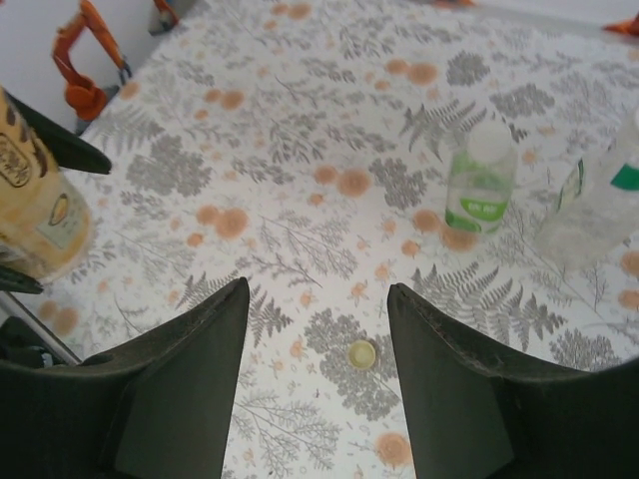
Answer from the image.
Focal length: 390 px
From this view, does the pale yellow bottle cap near x=360, y=351 appear wider than 2 inches?
(A) Yes (B) No

B

quick one: in the image, would the pale yellow bottle cap near x=360, y=351 go down or up to get to the floral-patterned table cover near x=272, y=142?
(A) down (B) up

B

